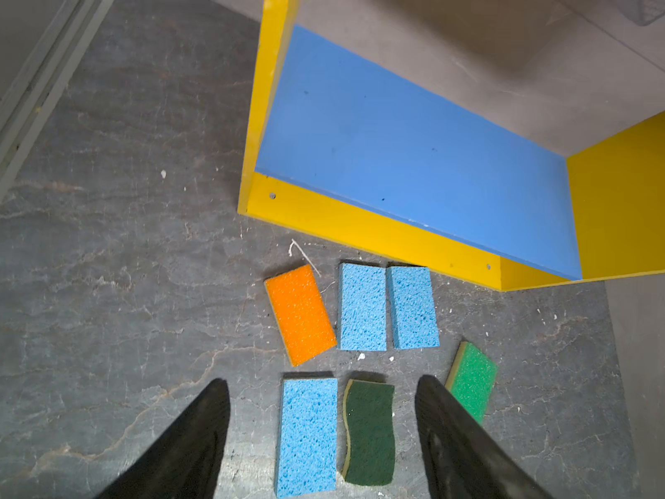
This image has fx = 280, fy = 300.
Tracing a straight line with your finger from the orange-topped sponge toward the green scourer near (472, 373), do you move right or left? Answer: Right.
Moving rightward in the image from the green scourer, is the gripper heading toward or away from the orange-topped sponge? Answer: Away from.
